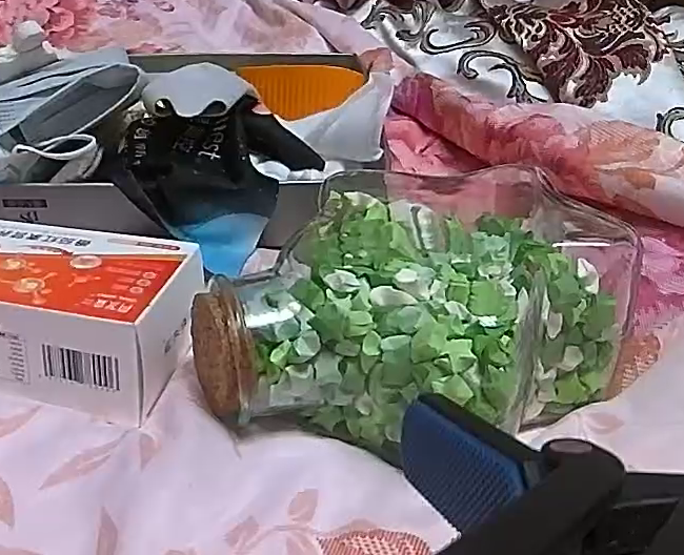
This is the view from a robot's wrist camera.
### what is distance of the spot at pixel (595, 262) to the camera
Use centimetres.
28.9

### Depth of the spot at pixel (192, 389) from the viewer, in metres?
0.284

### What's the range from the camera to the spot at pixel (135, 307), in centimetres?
26.9

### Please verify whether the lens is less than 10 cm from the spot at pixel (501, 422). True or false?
false

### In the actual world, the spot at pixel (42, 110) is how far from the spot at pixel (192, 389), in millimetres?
185

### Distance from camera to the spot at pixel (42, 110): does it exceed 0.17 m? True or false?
true

